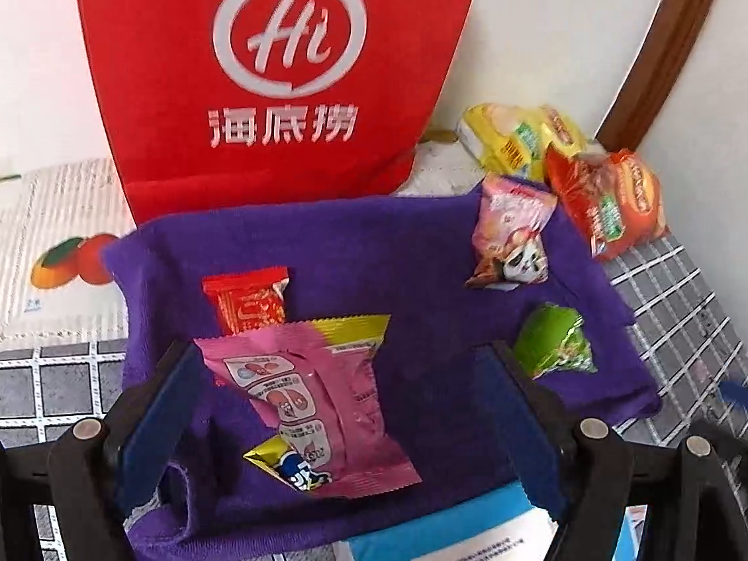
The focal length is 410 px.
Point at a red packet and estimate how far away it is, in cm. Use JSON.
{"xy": [251, 303], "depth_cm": 23.9}
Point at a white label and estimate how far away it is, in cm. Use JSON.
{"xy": [452, 558], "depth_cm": 13.1}
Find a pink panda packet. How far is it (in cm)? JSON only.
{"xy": [513, 240], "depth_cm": 28.8}
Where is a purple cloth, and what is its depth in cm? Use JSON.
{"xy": [347, 254], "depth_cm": 29.0}
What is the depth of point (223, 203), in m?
0.283
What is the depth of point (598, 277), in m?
0.281
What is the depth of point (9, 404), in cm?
17.8
